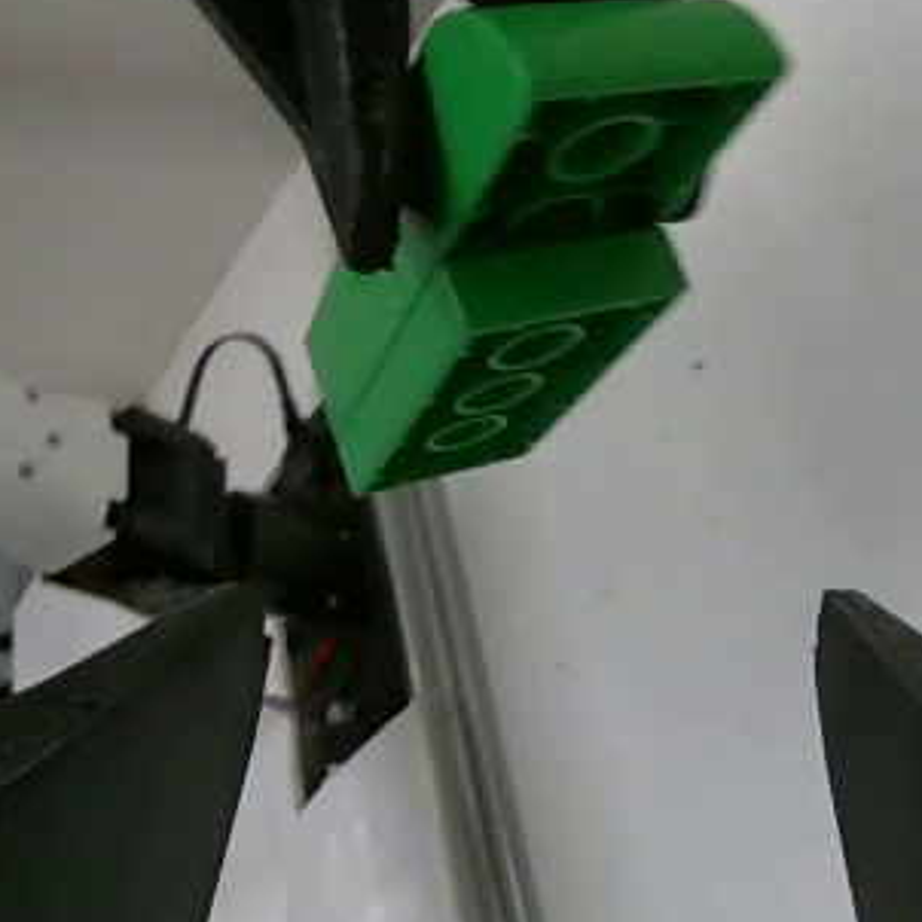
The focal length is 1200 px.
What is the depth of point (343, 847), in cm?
57.9
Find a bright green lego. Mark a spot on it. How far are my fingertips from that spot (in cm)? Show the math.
Where the fingertips would meet: at (535, 613), depth ≈ 14.9 cm
Bright green lego: at (587, 117), depth ≈ 12.6 cm
Forward = object depth − fingertip depth = 12.6 − 14.9 = -2.3 cm
Right of the fingertips ≈ 0.6 cm
Down from the fingertips ≈ -5.5 cm
Total distance = √(forward² + right² + down²) = √((-2.3)² + 0.6² + (-5.5)²) = 6.0 cm
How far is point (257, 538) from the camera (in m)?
0.58
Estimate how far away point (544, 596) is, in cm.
50.3
